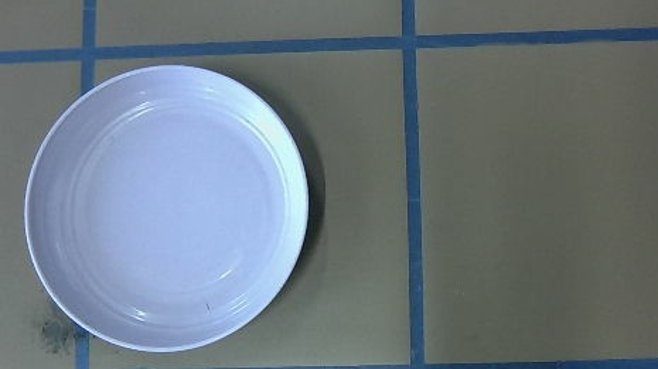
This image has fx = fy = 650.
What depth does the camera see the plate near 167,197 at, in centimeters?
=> ~47.1 cm
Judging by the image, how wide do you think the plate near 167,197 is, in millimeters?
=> ~195 mm
